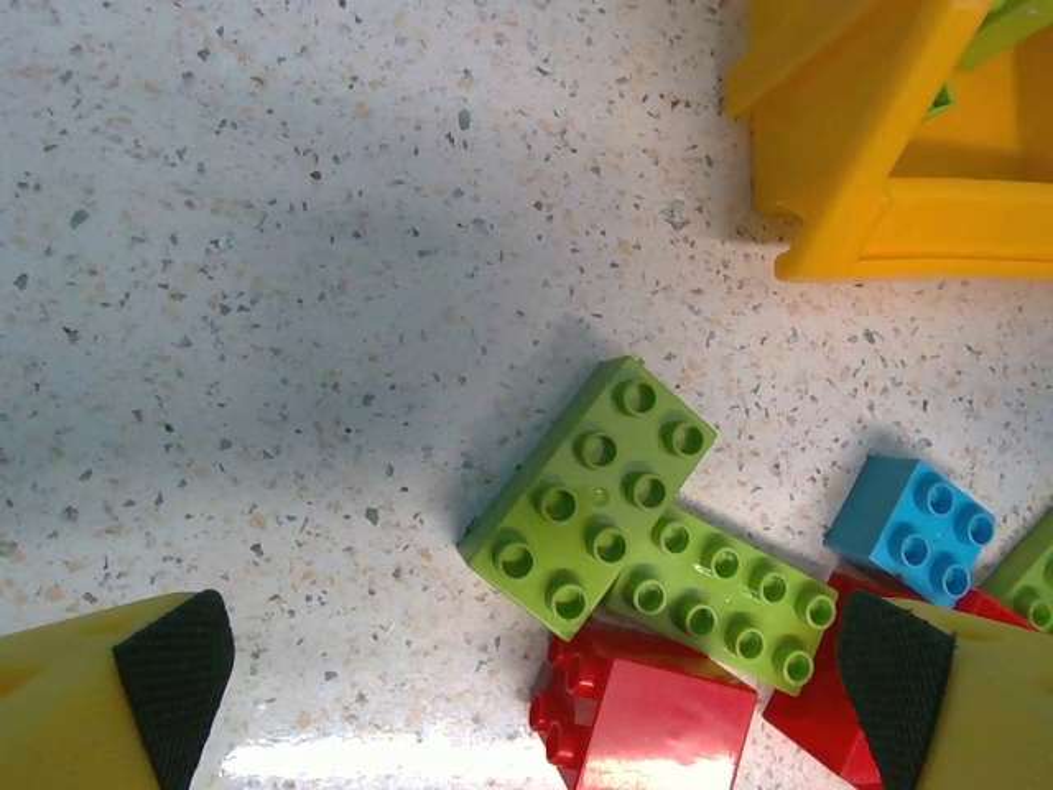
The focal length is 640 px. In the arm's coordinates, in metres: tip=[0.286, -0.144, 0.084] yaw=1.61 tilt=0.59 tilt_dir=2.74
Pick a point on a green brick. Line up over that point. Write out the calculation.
Green brick: pixel (553, 542)
Going straight down, the gripper lands at: (470, 557)
Gap right in the picture ~ 0.020 m
Gap up in the picture ~ 0.003 m
Picture right, in the arm's axes = (cos(yaw), sin(yaw)) = (cos(1.61), sin(1.61)) = (-0.039, 0.999)
Picture up, in the arm's axes = (-sin(yaw), cos(yaw)) = (-0.999, -0.039)
Move = gap right * picture right + gap up * picture up = 0.020 * (-0.039, 0.999) + 0.003 * (-0.999, -0.039) = (-0.004, 0.020) m
Target = tip + move = (0.286, -0.144) + (-0.004, 0.020) = (0.282, -0.124) m
Distance to move = sqrt((-0.004)**2 + 0.020**2) = 0.02040 m
Lined up before moving (within 0.02 m)? 0.02040 >= 0.02, so no
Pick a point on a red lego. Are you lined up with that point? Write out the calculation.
Red lego: pixel (637, 711)
Going straight down, the gripper lands at: (470, 557)
Gap right in the picture ~ 0.035 m
Gap up in the picture ~ -0.032 m
Picture right, in the arm's axes = (cos(yaw), sin(yaw)) = (cos(1.61), sin(1.61)) = (-0.039, 0.999)
Picture up, in the arm's axes = (-sin(yaw), cos(yaw)) = (-0.999, -0.039)
Move = gap right * picture right + gap up * picture up = 0.035 * (-0.039, 0.999) + (-0.032) * (-0.999, -0.039) = (0.031, 0.036) m
Target = tip + move = (0.286, -0.144) + (0.031, 0.036) = (0.317, -0.108) m
Distance to move = sqrt(0.031**2 + 0.036**2) = 0.048 m
Lined up (within 0.02 m)? 0.048 >= 0.02, so no
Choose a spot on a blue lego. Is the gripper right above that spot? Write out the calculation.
Blue lego: pixel (905, 522)
Going straight down, the gripper lands at: (470, 557)
Gap right in the picture ~ 0.119 m
Gap up in the picture ~ 0.004 m
Picture right, in the arm's axes = (cos(yaw), sin(yaw)) = (cos(1.61), sin(1.61)) = (-0.039, 0.999)
Picture up, in the arm's axes = (-sin(yaw), cos(yaw)) = (-0.999, -0.039)
Move = gap right * picture right + gap up * picture up = 0.119 * (-0.039, 0.999) + 0.004 * (-0.999, -0.039) = (-0.009, 0.119) m
Target = tip + move = (0.286, -0.144) + (-0.009, 0.119) = (0.277, -0.025) m
Distance to move = sqrt((-0.009)**2 + 0.119**2) = 0.119 m
Lined up (within 0.02 m)? 0.119 >= 0.02, so no
